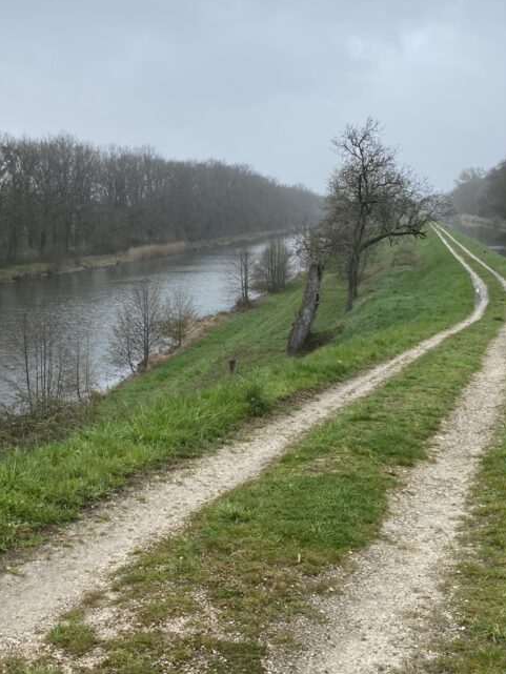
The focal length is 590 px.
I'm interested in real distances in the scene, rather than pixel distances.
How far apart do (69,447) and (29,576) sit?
3202 millimetres

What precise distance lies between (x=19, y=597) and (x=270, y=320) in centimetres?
2903

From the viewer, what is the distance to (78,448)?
8.28m

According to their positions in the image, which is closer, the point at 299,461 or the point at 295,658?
the point at 295,658

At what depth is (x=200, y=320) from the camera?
123 ft

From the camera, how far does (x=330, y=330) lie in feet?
81.7

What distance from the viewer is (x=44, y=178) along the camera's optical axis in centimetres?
7468

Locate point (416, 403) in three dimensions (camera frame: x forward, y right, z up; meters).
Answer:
(10.80, 2.89, -1.17)

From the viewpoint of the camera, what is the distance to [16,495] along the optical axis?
6.49 m

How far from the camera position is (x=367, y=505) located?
6.66 meters

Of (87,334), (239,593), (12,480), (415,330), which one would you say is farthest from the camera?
(87,334)

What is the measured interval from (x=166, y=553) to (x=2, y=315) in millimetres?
36392

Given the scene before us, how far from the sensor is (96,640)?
432 centimetres

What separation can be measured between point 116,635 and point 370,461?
4.49 metres

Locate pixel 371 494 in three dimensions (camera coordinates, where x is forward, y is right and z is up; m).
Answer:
(6.98, 1.35, -1.80)

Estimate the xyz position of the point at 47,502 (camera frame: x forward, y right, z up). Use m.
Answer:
(6.59, -2.31, -1.85)

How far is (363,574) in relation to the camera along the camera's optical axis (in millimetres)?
5363

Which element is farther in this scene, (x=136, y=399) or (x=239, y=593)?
(x=136, y=399)

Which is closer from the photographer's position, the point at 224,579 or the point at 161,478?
the point at 224,579

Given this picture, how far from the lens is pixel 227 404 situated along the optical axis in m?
10.3

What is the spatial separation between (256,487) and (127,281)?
164ft

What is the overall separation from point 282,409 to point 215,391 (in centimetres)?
128

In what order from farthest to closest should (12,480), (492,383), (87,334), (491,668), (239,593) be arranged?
1. (87,334)
2. (492,383)
3. (12,480)
4. (239,593)
5. (491,668)
